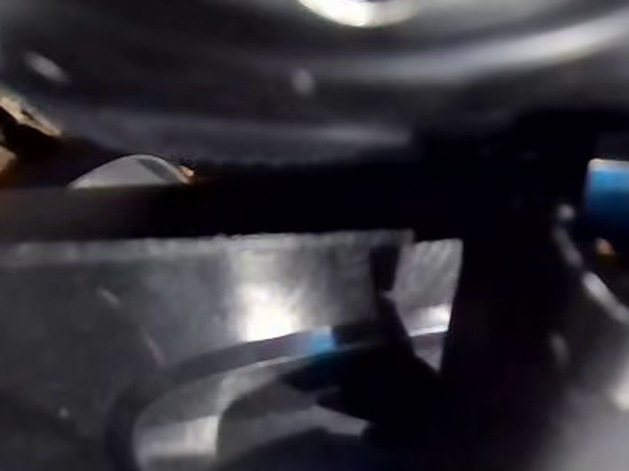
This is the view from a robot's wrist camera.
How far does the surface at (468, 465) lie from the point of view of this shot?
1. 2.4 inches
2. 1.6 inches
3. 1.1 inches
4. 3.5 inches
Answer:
1. 2.4 inches
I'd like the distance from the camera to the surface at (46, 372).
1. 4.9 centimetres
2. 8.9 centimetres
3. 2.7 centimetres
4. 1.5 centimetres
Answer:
2. 8.9 centimetres
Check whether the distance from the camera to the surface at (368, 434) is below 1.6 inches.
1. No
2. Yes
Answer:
1. No
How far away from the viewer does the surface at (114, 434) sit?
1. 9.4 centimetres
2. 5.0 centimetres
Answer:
1. 9.4 centimetres
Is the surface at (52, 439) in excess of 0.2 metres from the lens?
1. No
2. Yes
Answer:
1. No
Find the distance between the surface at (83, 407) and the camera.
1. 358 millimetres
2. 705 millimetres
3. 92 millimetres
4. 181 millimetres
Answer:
3. 92 millimetres
